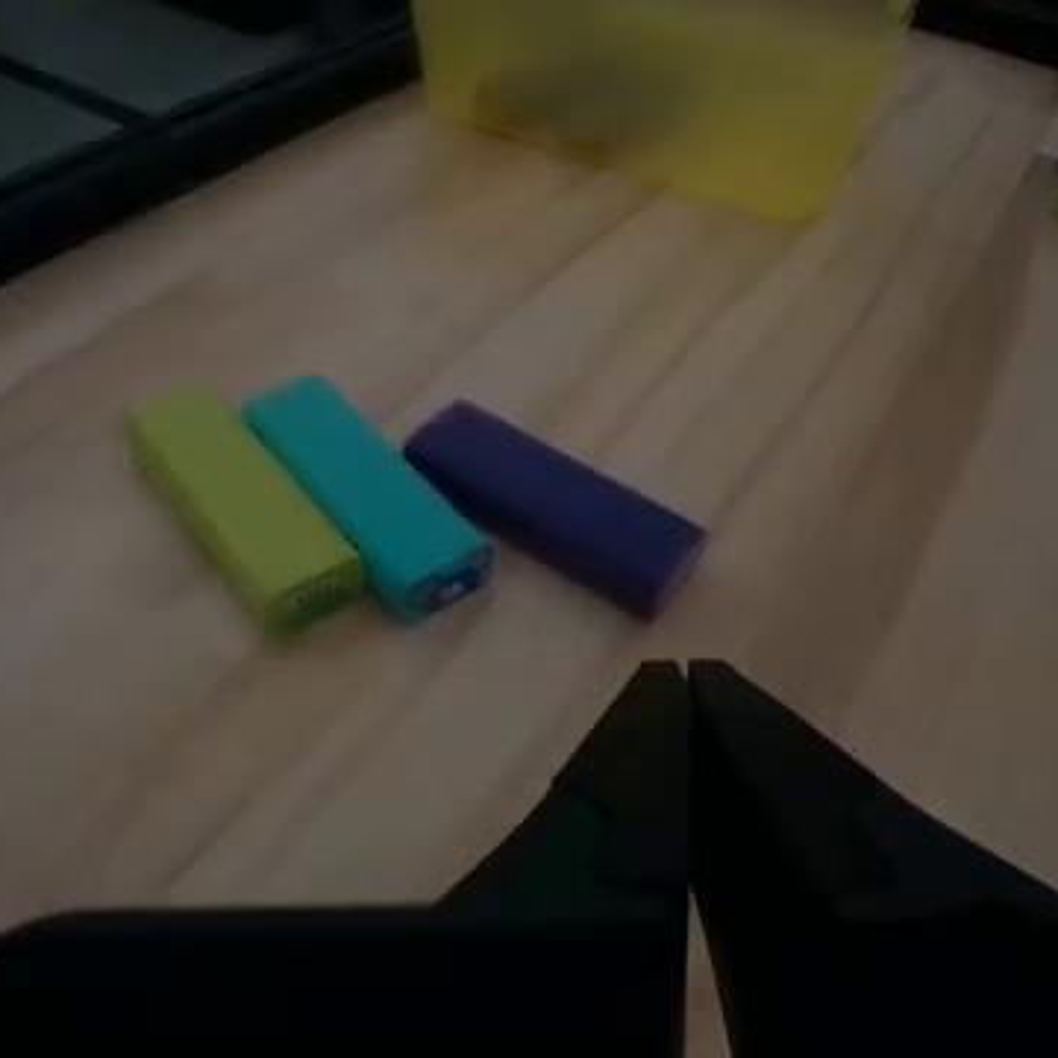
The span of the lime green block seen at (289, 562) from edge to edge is 25mm.
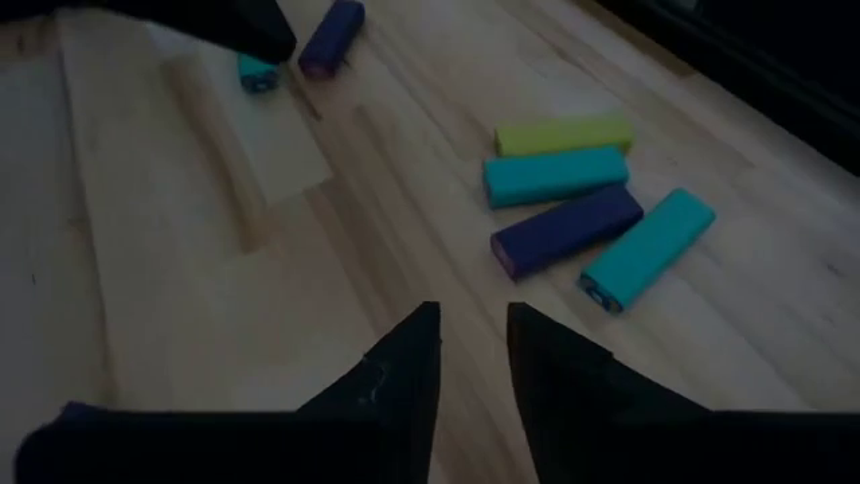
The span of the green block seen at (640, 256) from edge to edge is 24mm.
